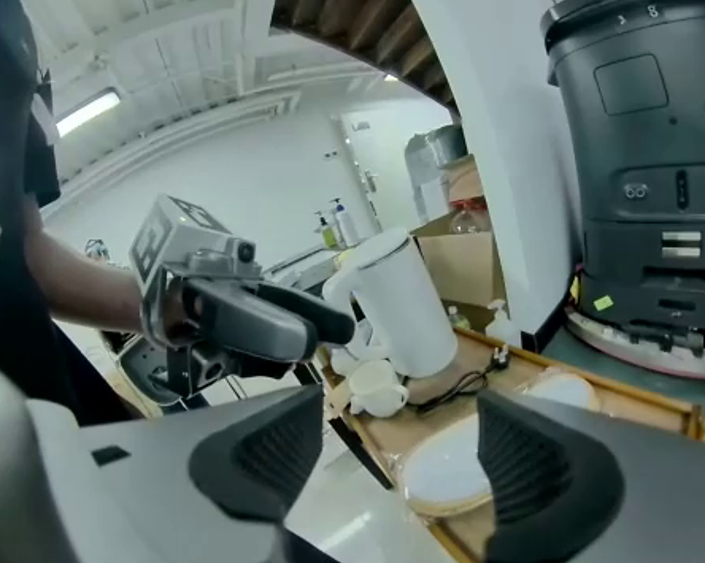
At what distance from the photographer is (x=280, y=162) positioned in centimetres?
291.3

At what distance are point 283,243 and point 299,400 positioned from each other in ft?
10.299

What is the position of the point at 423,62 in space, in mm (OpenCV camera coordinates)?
(535, -1953, 1611)

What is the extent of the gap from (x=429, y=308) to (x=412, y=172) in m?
1.846

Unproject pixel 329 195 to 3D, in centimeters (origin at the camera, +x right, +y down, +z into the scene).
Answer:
(-32.9, -114.2, 314.6)

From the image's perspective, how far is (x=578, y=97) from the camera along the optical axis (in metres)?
0.334

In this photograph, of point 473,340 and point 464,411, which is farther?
point 473,340

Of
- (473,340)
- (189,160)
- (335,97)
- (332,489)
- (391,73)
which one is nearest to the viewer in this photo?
(473,340)

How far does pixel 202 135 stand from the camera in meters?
2.478

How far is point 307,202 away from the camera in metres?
3.077

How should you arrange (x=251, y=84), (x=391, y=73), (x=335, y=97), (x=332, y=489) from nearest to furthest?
(x=332, y=489), (x=391, y=73), (x=251, y=84), (x=335, y=97)

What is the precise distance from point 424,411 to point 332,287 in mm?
251

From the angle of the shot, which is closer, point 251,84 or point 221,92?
point 251,84

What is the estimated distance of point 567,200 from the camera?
662mm

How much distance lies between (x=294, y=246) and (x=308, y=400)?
313.6 centimetres

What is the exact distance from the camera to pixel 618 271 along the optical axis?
1.334 ft

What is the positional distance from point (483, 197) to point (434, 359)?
1.020m

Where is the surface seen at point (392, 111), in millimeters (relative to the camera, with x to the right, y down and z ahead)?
(525, -2592, 3158)

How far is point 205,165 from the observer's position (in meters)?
2.659

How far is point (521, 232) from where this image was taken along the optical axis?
1.860ft

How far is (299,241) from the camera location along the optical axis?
3.113 meters

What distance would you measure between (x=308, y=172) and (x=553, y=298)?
308.0 centimetres
